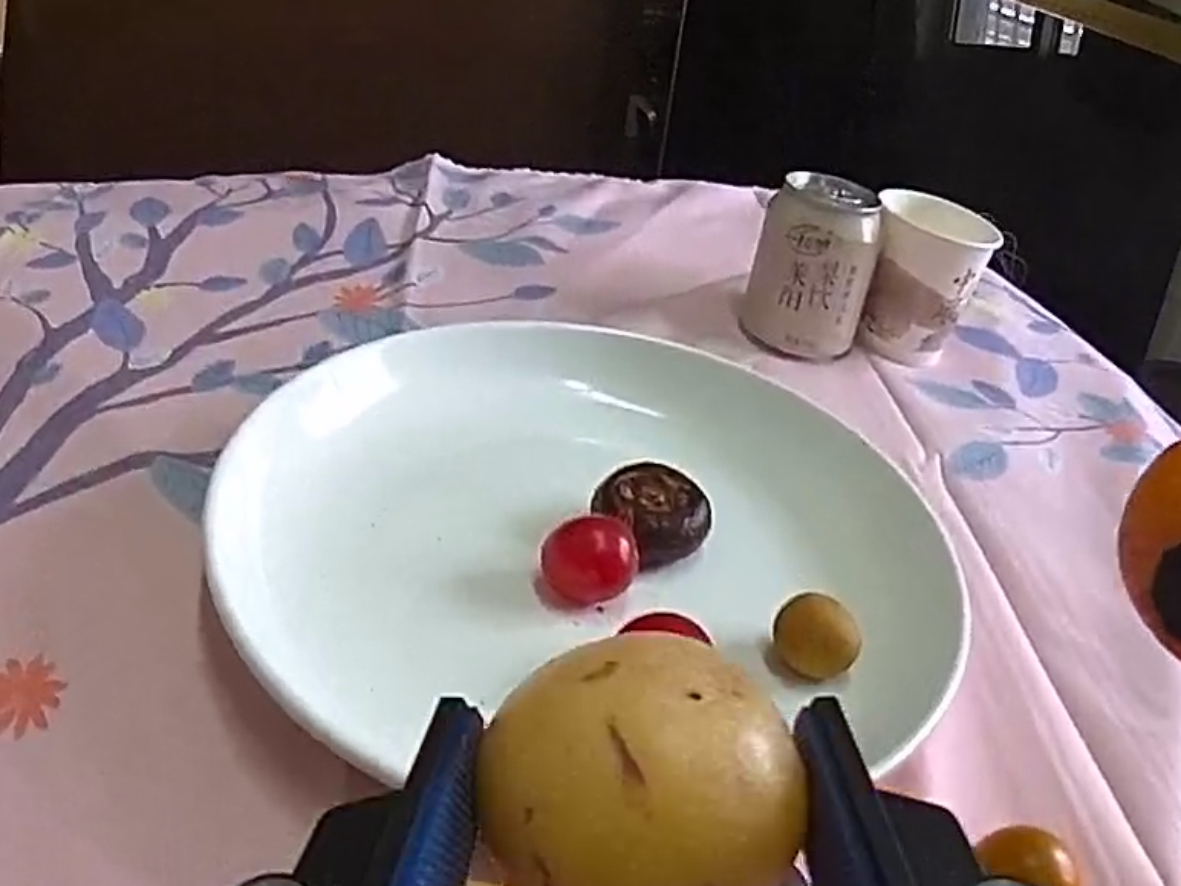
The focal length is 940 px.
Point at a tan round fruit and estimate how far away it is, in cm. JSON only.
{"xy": [644, 794], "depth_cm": 9.8}
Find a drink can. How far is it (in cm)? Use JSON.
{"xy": [814, 262], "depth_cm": 47.0}
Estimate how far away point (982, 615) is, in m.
0.351
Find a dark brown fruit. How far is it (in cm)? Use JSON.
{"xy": [652, 498], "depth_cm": 33.1}
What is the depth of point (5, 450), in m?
0.322
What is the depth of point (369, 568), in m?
0.306
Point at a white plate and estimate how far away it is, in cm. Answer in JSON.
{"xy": [389, 498], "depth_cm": 33.5}
